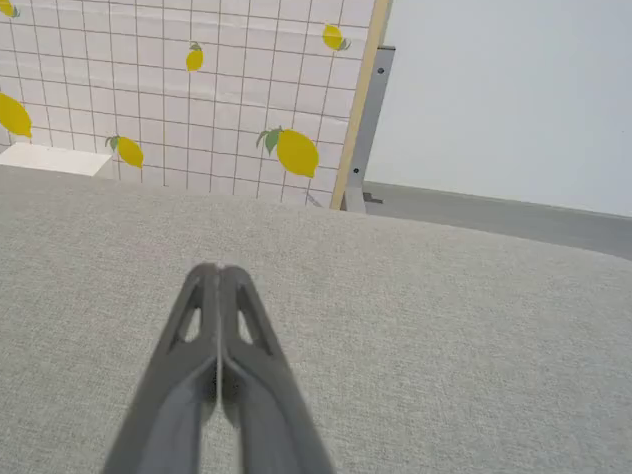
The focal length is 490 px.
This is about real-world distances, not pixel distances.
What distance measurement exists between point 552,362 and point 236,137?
697 millimetres

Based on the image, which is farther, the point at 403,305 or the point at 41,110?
the point at 41,110

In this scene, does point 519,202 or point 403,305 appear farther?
point 519,202

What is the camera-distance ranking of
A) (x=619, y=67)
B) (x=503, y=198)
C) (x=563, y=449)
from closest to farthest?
(x=563, y=449), (x=619, y=67), (x=503, y=198)

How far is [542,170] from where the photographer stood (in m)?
1.149

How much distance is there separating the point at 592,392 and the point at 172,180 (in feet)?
2.610

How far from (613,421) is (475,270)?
139 millimetres

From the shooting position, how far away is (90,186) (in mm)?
427

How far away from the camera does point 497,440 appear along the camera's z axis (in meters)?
0.283

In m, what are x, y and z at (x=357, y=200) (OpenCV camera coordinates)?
(0.085, -0.077, 1.091)

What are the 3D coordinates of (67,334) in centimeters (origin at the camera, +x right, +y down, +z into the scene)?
(-14.5, 5.9, 27.1)

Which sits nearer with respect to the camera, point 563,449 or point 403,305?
point 563,449

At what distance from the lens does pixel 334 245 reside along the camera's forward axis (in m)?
0.414

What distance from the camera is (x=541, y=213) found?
3.936 feet

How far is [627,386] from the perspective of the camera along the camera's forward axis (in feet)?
1.139

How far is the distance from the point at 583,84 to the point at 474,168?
0.239 m

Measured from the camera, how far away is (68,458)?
21.4cm

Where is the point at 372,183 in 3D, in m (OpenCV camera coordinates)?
(0.123, -0.121, 1.170)

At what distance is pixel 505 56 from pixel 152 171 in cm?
70.6

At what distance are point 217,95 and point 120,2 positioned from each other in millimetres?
229

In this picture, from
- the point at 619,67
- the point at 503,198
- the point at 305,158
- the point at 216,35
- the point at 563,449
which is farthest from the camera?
the point at 503,198

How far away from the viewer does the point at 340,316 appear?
0.336 m

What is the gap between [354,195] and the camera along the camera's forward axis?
43.51 inches
